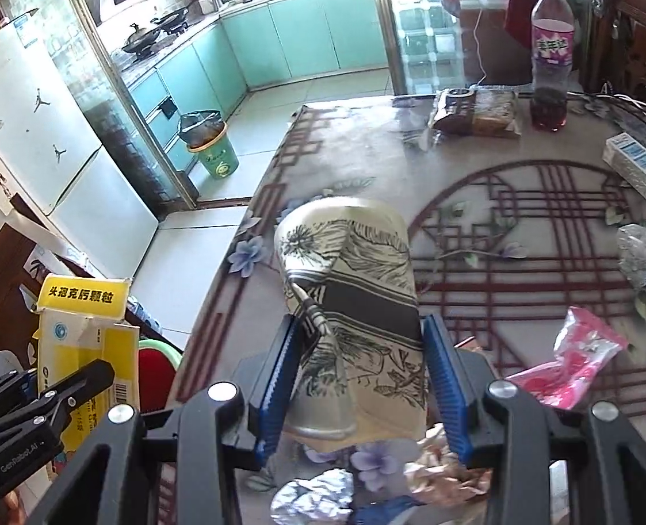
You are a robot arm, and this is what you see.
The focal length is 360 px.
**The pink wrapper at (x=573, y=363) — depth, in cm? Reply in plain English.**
Somewhere near 24.3 cm.

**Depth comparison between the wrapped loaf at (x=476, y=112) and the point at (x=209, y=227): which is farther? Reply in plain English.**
It's the point at (x=209, y=227).

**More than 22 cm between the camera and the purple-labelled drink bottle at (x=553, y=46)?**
yep

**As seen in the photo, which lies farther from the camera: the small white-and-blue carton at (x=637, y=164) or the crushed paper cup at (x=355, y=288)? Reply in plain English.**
The small white-and-blue carton sits farther back.

